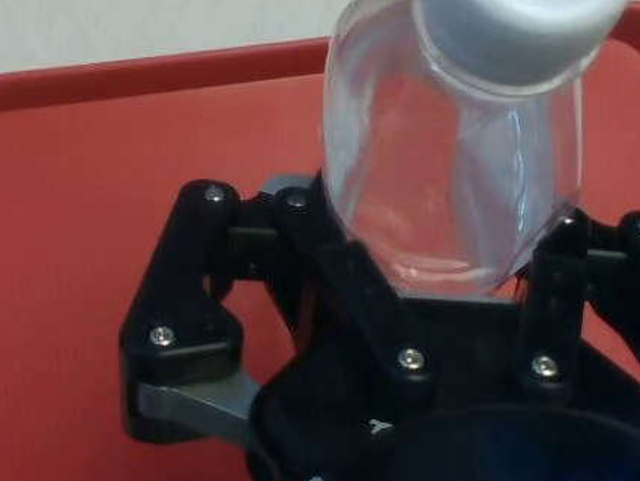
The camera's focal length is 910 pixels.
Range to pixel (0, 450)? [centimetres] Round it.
~34 centimetres
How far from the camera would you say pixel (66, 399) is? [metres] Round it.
~0.35 metres
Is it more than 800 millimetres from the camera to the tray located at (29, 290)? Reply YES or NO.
NO
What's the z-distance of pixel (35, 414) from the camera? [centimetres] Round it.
~35 centimetres
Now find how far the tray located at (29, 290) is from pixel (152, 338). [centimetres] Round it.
~22 centimetres
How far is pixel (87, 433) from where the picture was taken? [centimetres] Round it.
~35 centimetres
